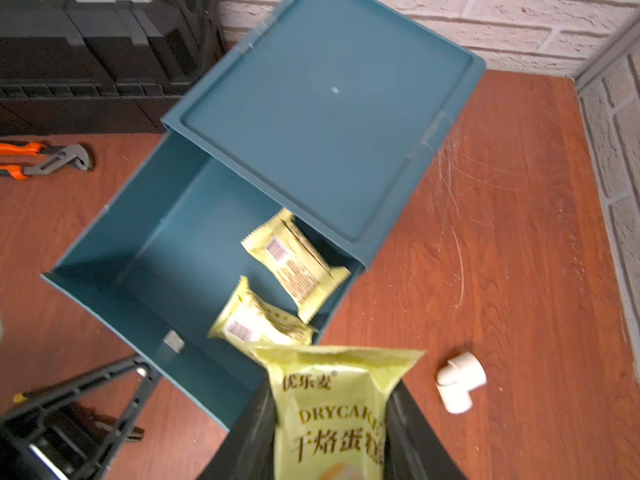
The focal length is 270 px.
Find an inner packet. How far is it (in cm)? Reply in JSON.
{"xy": [277, 244], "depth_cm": 23.4}
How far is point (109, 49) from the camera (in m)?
0.313
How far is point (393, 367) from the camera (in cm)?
7.2
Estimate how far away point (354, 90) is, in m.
0.225
